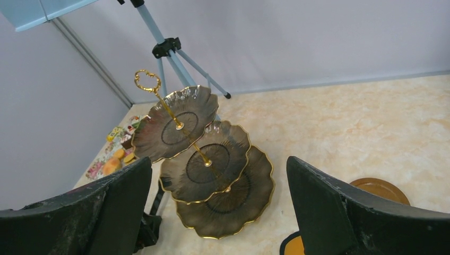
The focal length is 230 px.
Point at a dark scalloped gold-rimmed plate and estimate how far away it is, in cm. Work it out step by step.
Location: (217, 217)
Endpoints: (194, 228), (273, 168)
Size in pixels = sqrt((273 - 194)**2 + (228 - 168)**2) = 99 px
True size ~ 21.7 cm
Depth = focal length * true size / size in pixels = 230 * 21.7 / 99 = 50.4 cm
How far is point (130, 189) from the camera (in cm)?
11.2
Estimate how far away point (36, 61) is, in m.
0.76
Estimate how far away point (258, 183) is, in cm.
52.6
